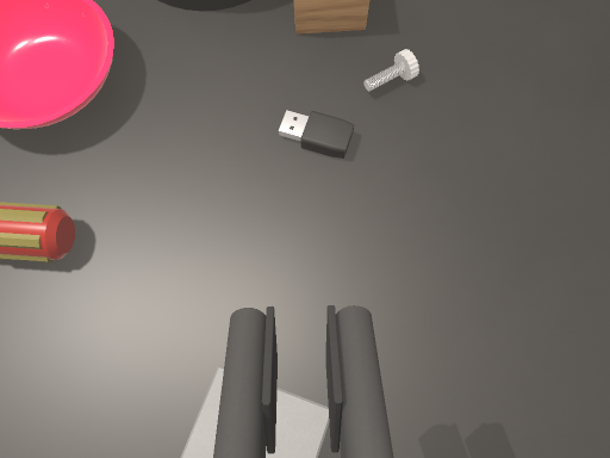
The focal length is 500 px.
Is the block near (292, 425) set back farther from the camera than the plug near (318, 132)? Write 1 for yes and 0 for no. 0
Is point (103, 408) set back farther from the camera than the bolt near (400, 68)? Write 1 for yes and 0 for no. 0
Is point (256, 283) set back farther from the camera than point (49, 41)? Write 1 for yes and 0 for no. 0
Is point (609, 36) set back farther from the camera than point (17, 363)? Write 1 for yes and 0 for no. 1
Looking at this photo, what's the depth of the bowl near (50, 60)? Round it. about 0.26 metres
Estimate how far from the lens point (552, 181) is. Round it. about 0.24 metres
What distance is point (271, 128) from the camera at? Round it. about 0.25 metres
